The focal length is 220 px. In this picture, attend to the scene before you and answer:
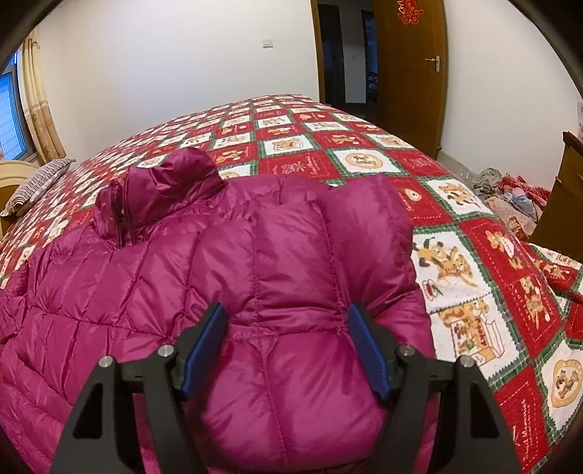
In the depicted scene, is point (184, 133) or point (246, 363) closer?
point (246, 363)

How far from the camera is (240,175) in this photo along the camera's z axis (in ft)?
0.901

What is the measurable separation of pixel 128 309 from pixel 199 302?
0.194 feet

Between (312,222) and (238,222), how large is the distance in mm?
59

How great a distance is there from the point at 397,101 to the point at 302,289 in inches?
96.94

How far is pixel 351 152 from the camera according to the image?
29.2 cm

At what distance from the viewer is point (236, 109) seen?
0.703m

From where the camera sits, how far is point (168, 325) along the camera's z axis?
11.8cm

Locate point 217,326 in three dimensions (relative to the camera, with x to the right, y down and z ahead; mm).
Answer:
(-32, 37, 99)

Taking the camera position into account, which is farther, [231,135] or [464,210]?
[231,135]

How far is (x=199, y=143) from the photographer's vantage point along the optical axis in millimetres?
422

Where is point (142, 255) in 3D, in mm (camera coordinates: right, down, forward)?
(-125, 6, 167)

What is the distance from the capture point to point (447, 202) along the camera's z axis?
0.194 m

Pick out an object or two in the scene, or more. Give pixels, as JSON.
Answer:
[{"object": "wooden door", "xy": [412, 73]}]

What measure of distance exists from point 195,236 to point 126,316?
0.277ft

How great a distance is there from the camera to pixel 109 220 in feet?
0.597

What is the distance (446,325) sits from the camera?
0.351 ft

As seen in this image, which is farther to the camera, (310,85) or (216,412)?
(310,85)
